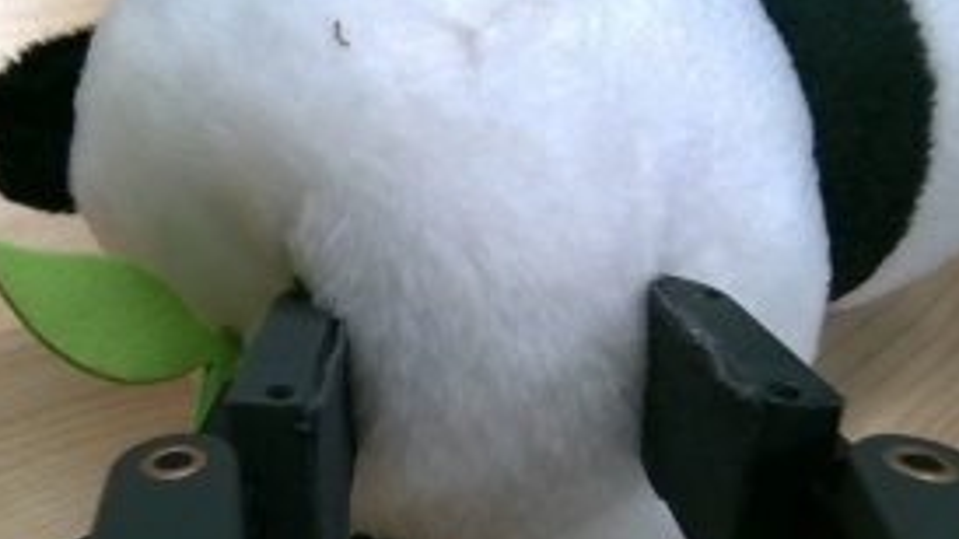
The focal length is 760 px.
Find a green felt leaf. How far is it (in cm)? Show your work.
Position in the image: (96, 309)
Edge pixels: (76, 360), (125, 263)
Span in pixels = sqrt((125 - 76)^2 + (360 - 263)^2) = 109 px
Real span: about 1.6 cm
Distance = focal length * real span / span in pixels = 760 * 1.6 / 109 = 11.2 cm
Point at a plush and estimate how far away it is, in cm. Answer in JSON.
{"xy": [467, 113], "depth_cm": 8.6}
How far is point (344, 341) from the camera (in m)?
0.087
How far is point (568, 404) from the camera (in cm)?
9.1
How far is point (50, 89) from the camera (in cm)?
11.8
